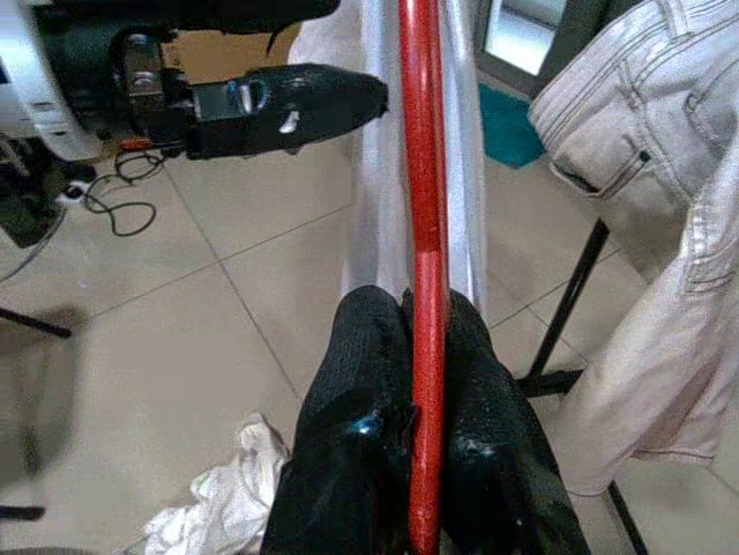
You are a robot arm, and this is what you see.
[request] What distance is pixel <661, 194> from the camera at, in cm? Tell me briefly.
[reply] From the viewpoint of this photo, pixel <661, 194> is 34.0 cm away.
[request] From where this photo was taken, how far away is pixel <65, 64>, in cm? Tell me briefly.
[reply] Pixel <65, 64> lies at roughly 13.2 cm from the camera.
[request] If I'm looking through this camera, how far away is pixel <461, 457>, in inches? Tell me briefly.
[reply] In this image, the depth of pixel <461, 457> is roughly 2.3 in.
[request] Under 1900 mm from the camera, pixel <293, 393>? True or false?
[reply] True.
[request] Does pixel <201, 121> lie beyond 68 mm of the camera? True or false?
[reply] True.
